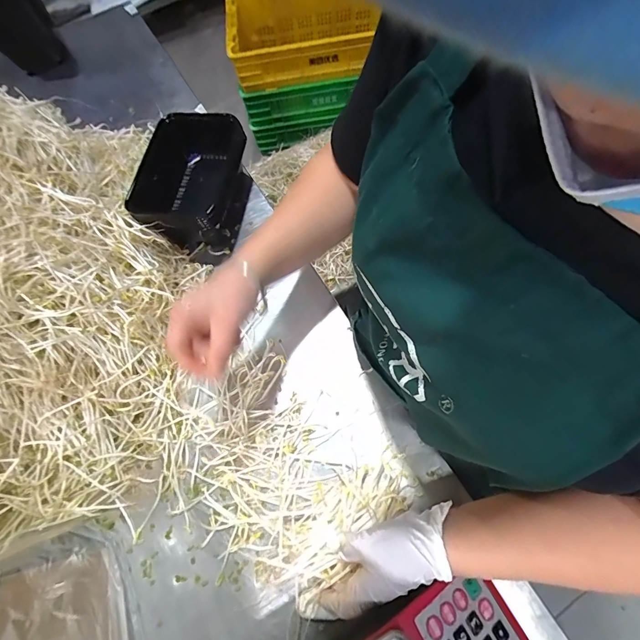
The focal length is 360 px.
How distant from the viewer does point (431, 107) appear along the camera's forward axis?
0.688ft

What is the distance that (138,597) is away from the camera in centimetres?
36.9

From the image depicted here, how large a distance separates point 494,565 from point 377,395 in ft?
0.623

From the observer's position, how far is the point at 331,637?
1.140ft

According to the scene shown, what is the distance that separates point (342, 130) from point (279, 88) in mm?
1116

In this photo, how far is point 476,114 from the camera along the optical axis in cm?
19.9

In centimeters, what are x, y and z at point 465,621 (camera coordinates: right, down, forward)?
(11.9, 24.7, 29.8)

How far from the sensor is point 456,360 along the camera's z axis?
0.226m

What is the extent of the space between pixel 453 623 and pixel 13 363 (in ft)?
1.622

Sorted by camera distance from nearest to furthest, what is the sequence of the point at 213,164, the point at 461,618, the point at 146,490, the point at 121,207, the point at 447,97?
the point at 447,97 → the point at 461,618 → the point at 146,490 → the point at 121,207 → the point at 213,164

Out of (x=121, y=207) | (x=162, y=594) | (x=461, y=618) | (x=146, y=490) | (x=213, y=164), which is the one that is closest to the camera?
(x=461, y=618)

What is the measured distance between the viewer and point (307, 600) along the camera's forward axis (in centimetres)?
33.9

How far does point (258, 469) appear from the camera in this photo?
0.404m

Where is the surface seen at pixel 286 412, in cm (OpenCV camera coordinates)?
(-3.9, 10.9, 42.6)

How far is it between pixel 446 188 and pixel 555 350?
101mm

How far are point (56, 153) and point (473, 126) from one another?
21.21 inches

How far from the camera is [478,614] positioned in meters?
0.306

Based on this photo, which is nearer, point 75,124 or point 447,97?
point 447,97

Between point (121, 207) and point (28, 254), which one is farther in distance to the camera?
point (121, 207)

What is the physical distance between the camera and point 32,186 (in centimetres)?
44.1

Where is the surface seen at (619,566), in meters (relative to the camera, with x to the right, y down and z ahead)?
(0.217, 0.179, 0.263)

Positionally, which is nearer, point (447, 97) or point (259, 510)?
point (447, 97)

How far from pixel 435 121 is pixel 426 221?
56 millimetres
